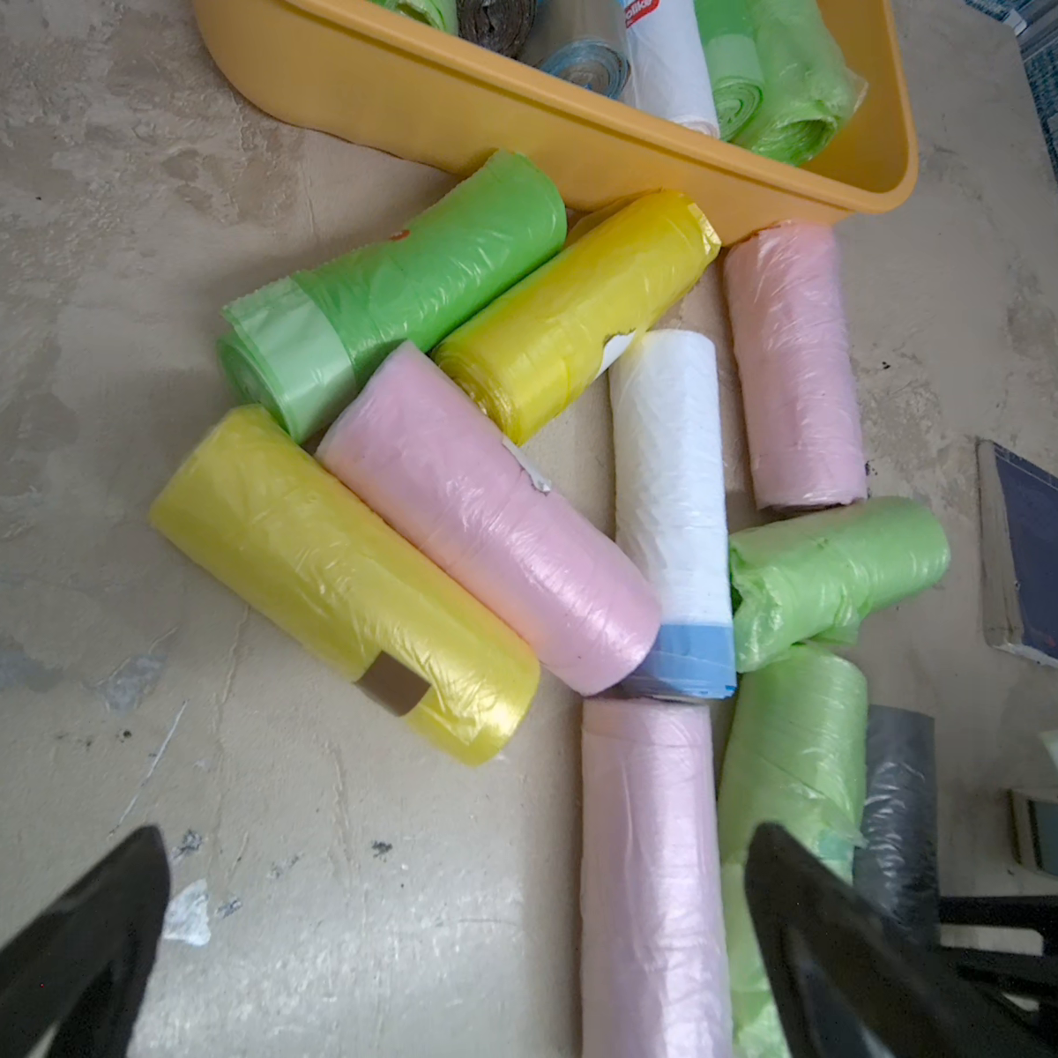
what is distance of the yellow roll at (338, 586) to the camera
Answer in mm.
173

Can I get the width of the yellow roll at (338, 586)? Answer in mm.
43

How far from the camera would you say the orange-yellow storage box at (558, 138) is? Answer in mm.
229

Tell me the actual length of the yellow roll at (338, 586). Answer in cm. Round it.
12

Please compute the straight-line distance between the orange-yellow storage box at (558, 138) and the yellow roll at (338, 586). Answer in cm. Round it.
18

